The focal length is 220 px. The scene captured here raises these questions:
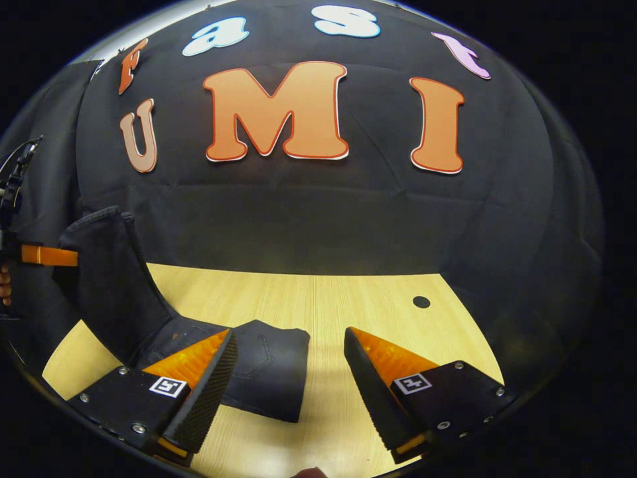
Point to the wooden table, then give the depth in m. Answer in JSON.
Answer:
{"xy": [324, 299], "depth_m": 0.546}

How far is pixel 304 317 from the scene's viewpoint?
0.479 m

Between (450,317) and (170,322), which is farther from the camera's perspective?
(450,317)

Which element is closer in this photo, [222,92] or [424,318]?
[222,92]

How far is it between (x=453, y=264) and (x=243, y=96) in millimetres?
852

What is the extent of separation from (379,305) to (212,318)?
43.1 cm

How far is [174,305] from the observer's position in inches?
17.98

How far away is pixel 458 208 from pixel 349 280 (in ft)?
1.366

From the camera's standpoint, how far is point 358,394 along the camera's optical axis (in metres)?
0.280

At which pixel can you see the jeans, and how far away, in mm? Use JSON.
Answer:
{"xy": [257, 372], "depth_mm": 299}

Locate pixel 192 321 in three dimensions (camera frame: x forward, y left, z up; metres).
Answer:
(0.413, 0.299, -0.230)

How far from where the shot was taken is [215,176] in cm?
48.0

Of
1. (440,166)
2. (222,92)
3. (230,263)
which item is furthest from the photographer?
(230,263)

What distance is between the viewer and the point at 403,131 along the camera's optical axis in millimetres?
404

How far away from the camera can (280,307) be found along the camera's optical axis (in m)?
0.507

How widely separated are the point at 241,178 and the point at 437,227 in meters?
0.561

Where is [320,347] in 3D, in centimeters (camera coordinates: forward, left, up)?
(39.1, -1.3, -25.5)

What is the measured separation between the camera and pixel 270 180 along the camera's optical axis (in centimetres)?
48.3

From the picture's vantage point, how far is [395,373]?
84 mm
